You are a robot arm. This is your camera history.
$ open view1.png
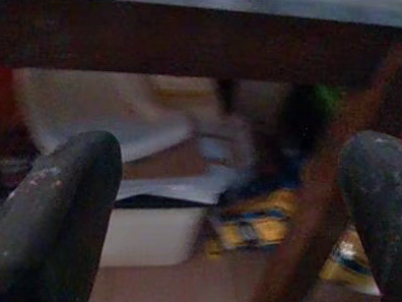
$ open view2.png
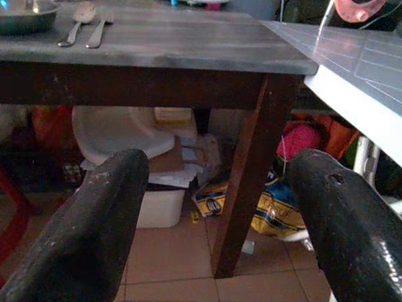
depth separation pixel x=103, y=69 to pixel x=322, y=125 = 52.5 centimetres
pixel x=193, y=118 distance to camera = 99.2 centimetres
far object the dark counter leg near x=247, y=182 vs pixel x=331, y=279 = The dark counter leg near x=247, y=182
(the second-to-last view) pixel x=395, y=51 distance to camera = 39.7 centimetres
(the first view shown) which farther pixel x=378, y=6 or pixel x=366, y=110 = Pixel x=366, y=110
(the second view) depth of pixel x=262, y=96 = 44.4 centimetres
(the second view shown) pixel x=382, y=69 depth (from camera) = 40.1 centimetres
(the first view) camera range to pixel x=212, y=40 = 35.6 centimetres
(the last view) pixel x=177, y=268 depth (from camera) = 84.9 centimetres
